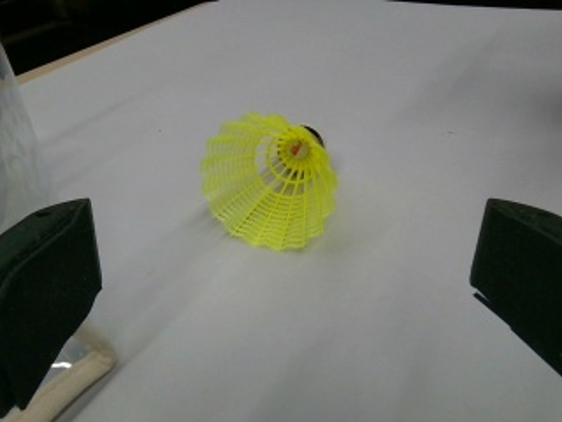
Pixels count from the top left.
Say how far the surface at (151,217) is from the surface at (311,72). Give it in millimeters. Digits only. 205
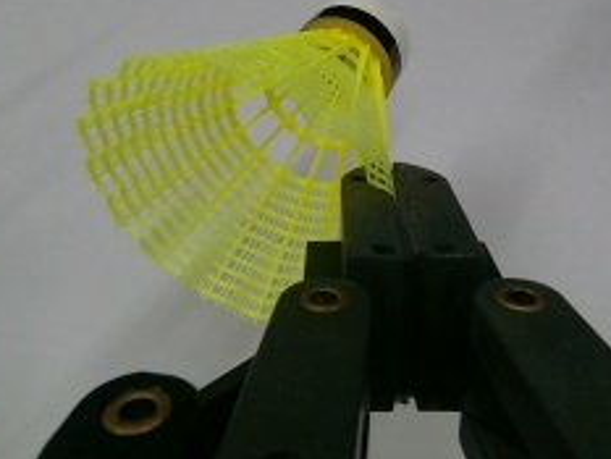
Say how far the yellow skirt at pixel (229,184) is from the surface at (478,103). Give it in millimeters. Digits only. 131
